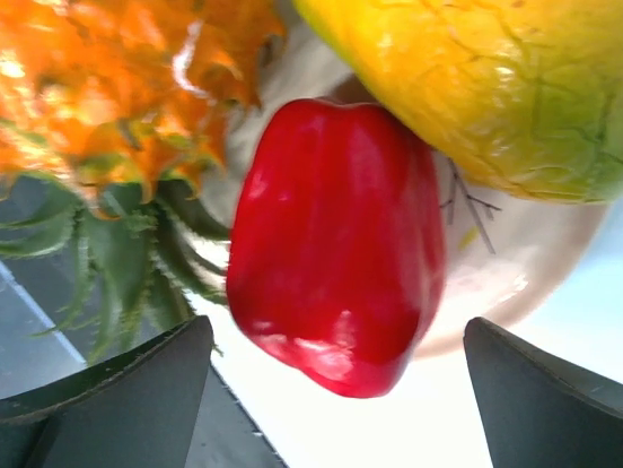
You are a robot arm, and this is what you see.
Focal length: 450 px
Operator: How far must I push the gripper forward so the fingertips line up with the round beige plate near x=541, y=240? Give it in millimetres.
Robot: Roughly 29 millimetres ahead of the tips.
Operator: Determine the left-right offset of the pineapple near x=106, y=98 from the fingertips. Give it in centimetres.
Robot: Something like 5.1 centimetres to the left.
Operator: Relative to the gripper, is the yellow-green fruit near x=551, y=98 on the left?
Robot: no
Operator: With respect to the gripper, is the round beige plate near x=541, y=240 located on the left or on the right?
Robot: Right, judging by the image.
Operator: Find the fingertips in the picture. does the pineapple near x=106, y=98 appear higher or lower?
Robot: The pineapple near x=106, y=98 is higher in the picture.
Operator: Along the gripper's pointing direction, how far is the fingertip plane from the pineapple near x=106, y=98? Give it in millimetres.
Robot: Still 11 millimetres.
